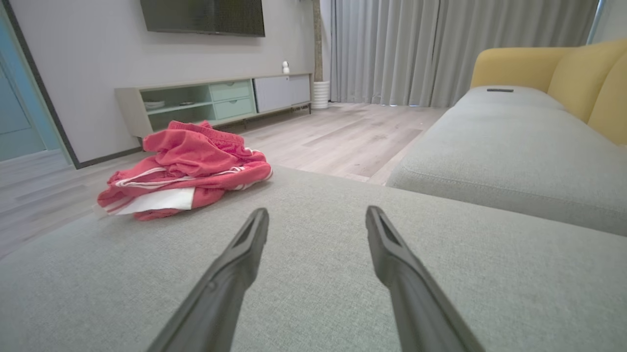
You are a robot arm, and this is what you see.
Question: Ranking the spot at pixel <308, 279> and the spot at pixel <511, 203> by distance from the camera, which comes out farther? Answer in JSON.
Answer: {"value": "spot at pixel <511, 203>"}

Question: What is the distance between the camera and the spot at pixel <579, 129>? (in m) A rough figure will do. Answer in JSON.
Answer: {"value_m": 0.8}

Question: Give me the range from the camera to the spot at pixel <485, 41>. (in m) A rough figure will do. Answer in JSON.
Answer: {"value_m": 2.8}

